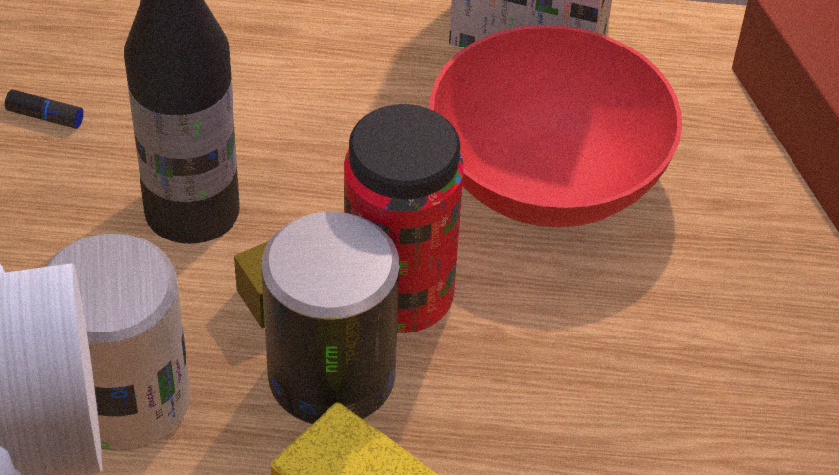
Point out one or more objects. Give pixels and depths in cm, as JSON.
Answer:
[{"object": "bowl", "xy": [558, 123], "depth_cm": 116.7}, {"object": "can", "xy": [330, 314], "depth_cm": 93.2}]

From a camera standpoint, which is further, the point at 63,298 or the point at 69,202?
the point at 69,202

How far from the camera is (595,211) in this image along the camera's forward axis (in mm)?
1061

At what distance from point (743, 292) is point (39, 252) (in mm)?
433

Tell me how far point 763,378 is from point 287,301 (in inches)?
11.74

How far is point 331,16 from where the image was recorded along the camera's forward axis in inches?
48.57

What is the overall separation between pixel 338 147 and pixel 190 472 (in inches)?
10.26

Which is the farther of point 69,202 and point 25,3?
point 25,3

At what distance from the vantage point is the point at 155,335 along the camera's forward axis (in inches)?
36.72

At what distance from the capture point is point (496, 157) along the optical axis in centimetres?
114.7

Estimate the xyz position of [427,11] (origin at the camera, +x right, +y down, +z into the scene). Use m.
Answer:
(0.006, -0.158, 1.240)

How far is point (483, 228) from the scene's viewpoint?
3.656 ft

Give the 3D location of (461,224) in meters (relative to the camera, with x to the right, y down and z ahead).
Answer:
(0.026, -0.008, 1.116)

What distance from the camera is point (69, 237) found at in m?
1.10

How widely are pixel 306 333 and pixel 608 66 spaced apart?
321 mm

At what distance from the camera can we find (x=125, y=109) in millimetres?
1170

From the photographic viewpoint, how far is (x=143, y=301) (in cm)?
93.0

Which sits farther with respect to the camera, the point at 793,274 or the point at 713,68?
the point at 713,68
